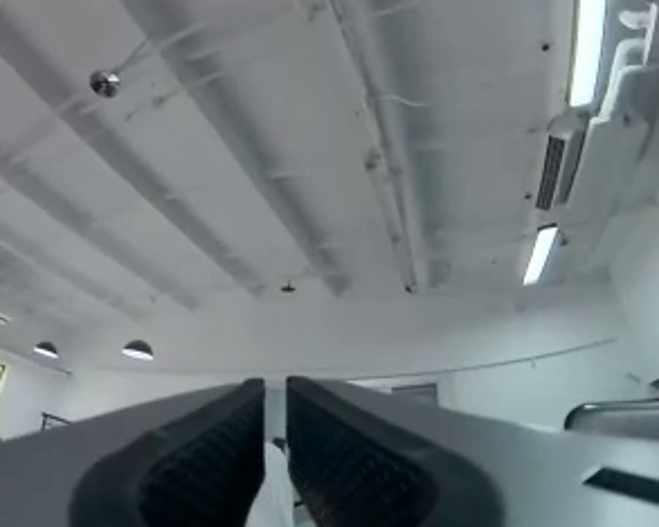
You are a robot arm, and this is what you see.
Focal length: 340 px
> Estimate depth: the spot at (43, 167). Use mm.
3142 mm.
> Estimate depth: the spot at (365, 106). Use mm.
2436 mm.
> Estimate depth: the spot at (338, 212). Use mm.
4074 mm.
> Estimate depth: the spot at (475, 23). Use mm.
1995 mm.
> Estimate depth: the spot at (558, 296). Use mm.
4865 mm.
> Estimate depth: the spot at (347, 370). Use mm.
5339 mm.
